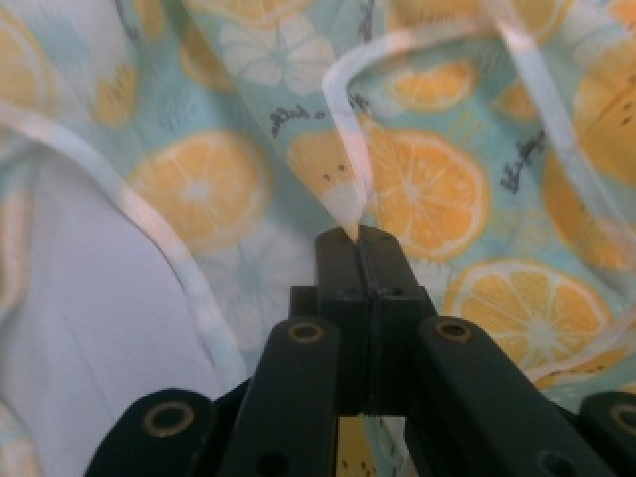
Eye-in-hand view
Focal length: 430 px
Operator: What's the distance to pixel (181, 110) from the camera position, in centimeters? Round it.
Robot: 16 centimeters
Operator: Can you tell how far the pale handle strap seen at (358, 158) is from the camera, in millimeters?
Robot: 129 millimeters
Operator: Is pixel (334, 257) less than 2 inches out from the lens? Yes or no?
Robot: no
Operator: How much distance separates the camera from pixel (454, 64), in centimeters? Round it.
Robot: 15 centimeters
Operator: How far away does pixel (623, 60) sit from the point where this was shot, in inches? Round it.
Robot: 5 inches
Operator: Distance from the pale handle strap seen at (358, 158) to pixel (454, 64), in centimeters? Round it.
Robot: 5 centimeters
